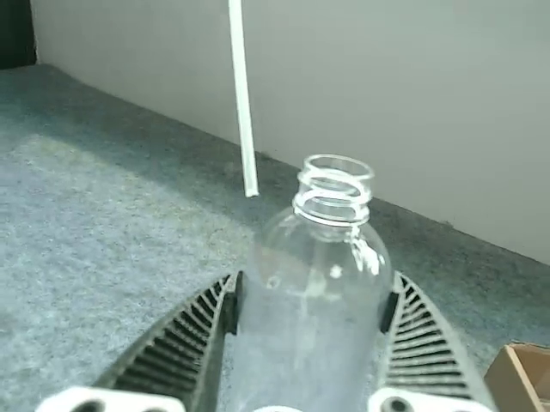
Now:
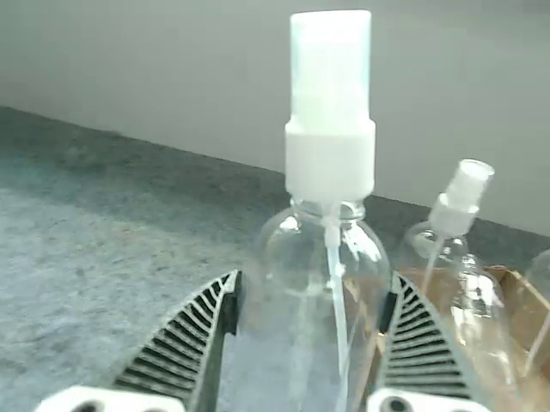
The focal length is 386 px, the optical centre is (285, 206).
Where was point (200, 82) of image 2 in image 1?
[355, 116]
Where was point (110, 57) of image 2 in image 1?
[276, 86]
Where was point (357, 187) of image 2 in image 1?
moved
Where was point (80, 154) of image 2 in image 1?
[236, 170]
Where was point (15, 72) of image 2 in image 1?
[193, 91]
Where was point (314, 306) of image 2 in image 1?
moved
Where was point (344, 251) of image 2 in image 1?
moved
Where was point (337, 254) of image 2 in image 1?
moved
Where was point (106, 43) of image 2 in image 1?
[275, 73]
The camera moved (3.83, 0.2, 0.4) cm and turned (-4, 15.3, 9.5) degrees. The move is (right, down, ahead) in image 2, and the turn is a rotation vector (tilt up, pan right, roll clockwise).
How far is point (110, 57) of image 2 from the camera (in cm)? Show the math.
Same point in image 1: (276, 86)
Lens distortion: small
With the camera's turn undone = (276, 86) rotated by (4, -15.3, -9.5) degrees = (144, 61)
Disparity in x = 144 - 110 = 34 px
Pixels from centre = 144 - 285 = -141 px
Depth = (focal length * move right - pixels from centre * move ahead) / disparity = (386 * 3.83 - (-141) * 0.4) / 34 = (1478.38 - (-56.4)) / 34 = 1534.78 / 34 = 45.1 cm
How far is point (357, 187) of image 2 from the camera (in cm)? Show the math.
Same point in image 1: it moved, so can't triangulate
Depth by eye ≈ 9.8 cm
